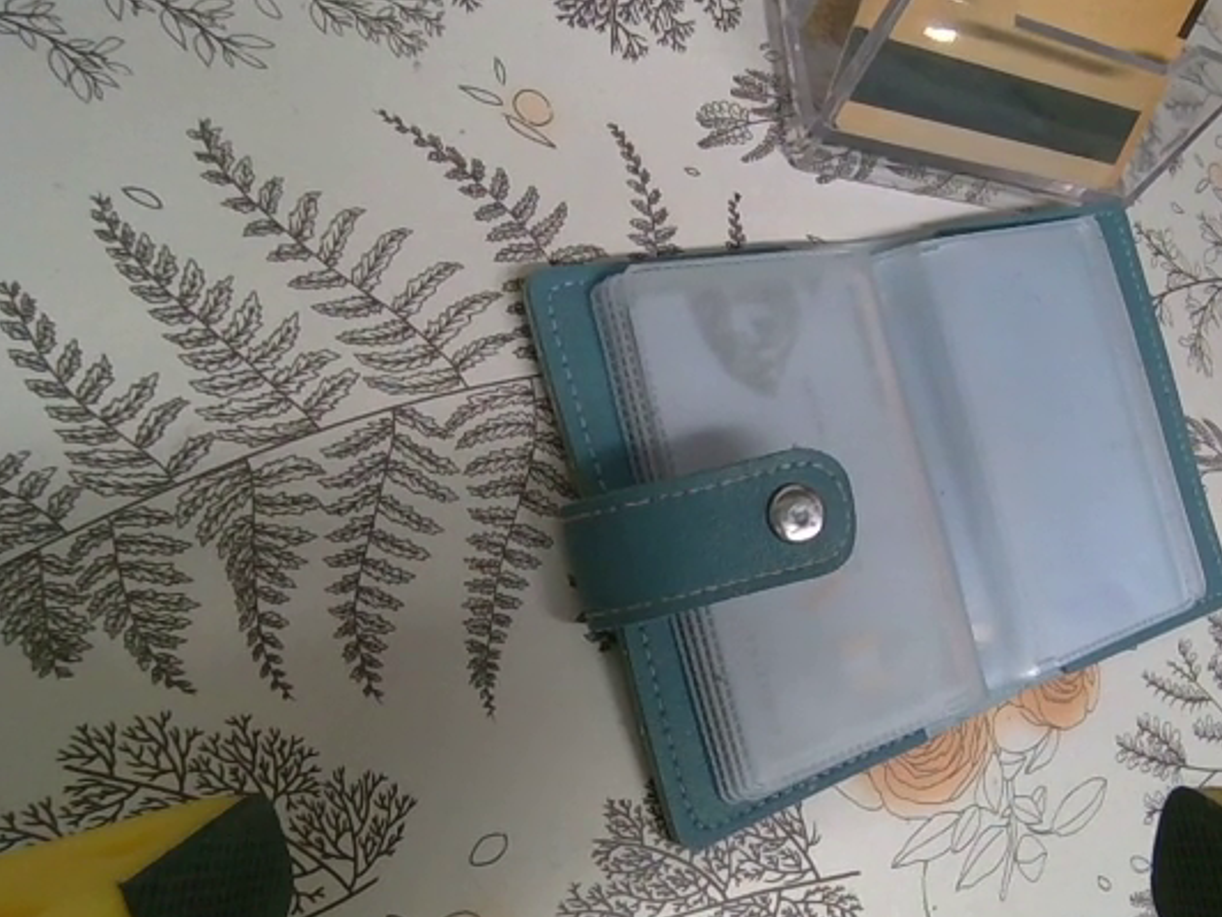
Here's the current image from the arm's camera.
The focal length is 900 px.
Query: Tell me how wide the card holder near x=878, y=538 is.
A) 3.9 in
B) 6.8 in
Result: A) 3.9 in
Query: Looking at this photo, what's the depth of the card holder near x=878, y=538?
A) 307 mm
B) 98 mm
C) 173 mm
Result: C) 173 mm
